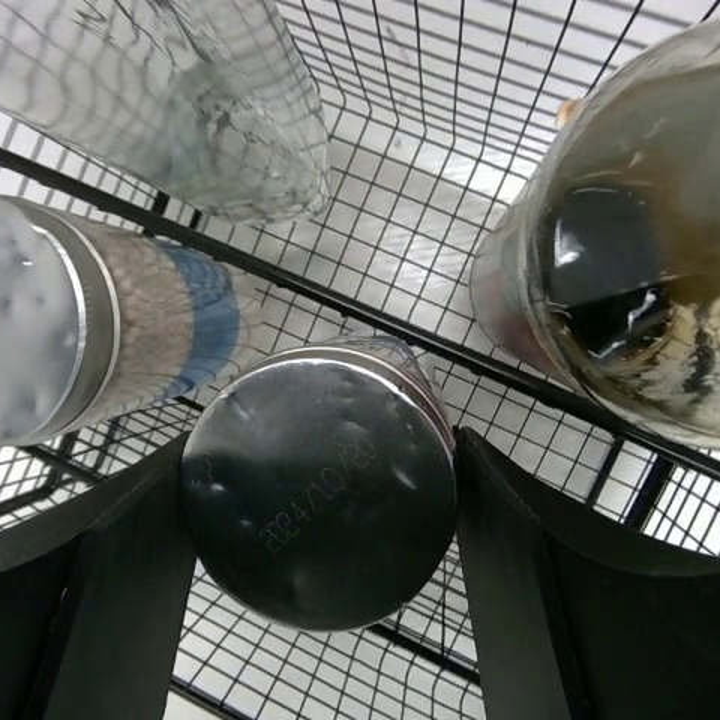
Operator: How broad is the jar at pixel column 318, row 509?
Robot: Approximately 5.5 cm.
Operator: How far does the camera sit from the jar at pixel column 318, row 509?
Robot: It's about 11.6 cm away.
